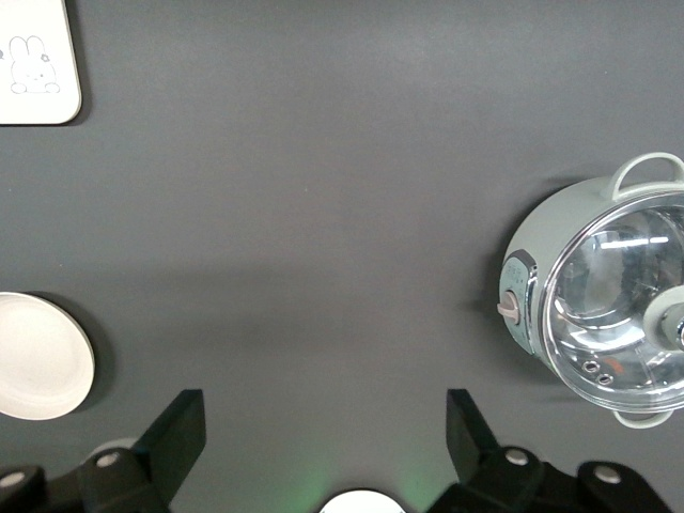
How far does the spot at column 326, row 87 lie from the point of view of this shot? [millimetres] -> 487 millimetres
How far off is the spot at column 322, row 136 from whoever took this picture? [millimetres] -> 503 millimetres
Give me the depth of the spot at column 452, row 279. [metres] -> 0.549 metres
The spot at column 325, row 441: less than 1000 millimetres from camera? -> Yes
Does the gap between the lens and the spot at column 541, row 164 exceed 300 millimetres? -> Yes
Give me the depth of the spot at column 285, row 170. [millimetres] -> 516 millimetres
